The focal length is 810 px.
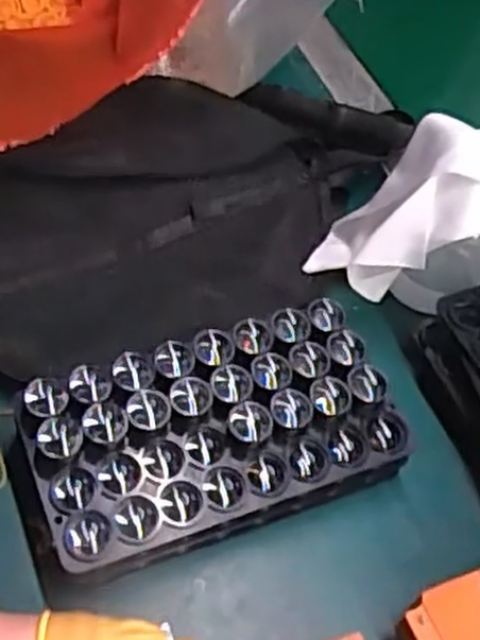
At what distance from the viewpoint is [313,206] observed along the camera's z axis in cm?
55.3

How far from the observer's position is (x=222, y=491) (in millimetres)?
413

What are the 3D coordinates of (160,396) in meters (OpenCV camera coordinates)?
(-0.041, 0.040, 0.424)

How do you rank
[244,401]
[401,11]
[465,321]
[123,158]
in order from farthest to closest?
1. [401,11]
2. [123,158]
3. [465,321]
4. [244,401]

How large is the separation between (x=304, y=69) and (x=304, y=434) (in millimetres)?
350

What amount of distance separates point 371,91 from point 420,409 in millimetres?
301

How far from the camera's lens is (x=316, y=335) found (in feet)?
1.50

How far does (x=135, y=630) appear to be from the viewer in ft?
0.90

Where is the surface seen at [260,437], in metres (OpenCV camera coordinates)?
(0.010, 0.060, 0.420)

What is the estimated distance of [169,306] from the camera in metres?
0.51

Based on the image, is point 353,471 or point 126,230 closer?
point 353,471

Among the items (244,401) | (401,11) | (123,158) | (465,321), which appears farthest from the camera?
(401,11)

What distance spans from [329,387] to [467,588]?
0.376 ft

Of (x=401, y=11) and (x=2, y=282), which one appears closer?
(x=2, y=282)

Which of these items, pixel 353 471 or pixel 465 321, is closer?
pixel 353 471

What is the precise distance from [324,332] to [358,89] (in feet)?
0.96

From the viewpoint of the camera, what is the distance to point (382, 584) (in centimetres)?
44.5

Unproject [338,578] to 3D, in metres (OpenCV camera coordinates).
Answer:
(0.051, 0.135, 0.442)

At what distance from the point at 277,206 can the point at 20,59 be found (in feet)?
0.66

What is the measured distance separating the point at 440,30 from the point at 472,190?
1.678 ft

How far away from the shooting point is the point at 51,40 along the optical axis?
1.810 feet

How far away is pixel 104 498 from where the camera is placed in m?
0.40

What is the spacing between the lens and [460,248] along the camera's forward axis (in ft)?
1.77
